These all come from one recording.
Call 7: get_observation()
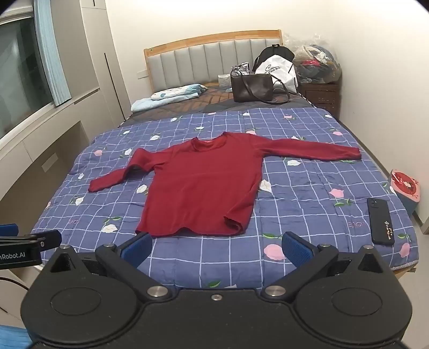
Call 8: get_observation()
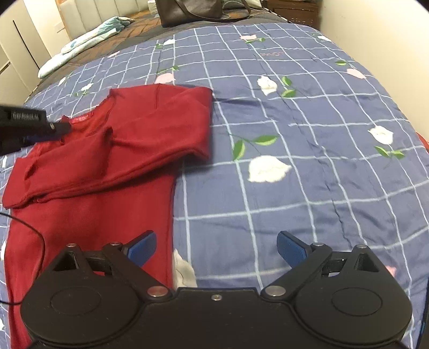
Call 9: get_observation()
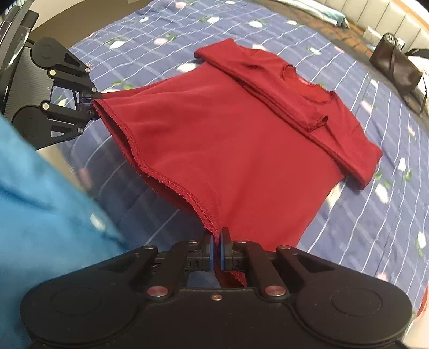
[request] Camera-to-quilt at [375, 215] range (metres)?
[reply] The quilt at [375, 215] sits about 0.33 m away.
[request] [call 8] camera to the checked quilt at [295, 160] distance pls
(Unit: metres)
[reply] 0.24 m.
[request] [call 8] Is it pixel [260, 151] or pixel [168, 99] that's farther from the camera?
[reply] Pixel [168, 99] is the more distant one.
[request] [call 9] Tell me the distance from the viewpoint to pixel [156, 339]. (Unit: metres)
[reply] I'd estimate 0.04 m.
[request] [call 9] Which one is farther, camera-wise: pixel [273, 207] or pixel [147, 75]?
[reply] Pixel [147, 75], it's more distant.
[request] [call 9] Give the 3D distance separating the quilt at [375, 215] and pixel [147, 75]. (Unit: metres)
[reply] 0.62 m or so.
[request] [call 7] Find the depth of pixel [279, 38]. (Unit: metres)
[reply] Somewhere near 1.61 m.
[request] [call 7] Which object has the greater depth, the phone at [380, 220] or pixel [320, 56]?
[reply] Pixel [320, 56] is the more distant one.
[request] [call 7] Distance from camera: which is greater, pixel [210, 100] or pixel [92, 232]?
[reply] Pixel [210, 100] is more distant.
